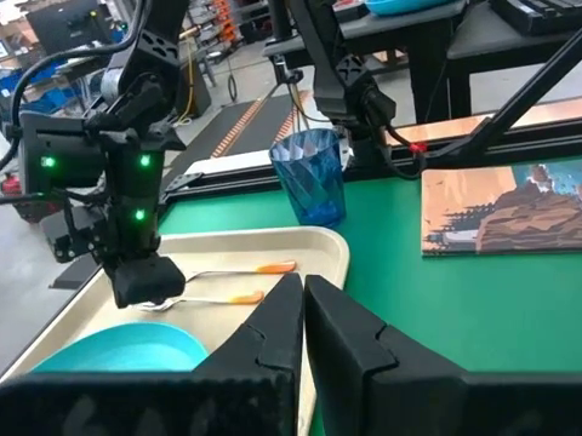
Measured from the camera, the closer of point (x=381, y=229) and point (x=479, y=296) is point (x=479, y=296).
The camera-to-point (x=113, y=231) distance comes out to 38.8 centimeters.
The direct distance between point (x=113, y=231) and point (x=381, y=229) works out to 31.0 centimeters.
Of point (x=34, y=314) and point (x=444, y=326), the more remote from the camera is point (x=34, y=314).
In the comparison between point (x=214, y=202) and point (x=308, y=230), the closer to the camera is point (x=308, y=230).
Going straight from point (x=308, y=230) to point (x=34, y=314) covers 231.4 centimeters.
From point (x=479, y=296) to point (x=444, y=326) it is 4.8 centimeters.
